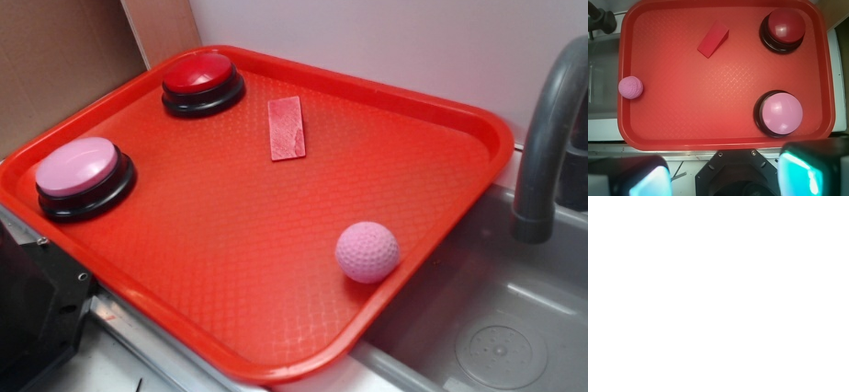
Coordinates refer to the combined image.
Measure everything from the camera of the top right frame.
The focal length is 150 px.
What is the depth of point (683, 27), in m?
0.294
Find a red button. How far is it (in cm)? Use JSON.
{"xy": [783, 29], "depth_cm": 26.1}
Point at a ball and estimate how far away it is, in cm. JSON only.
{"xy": [631, 88], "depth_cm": 26.1}
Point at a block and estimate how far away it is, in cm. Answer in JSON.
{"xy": [713, 39], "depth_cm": 28.0}
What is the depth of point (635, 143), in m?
0.272
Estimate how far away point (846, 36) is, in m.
0.286
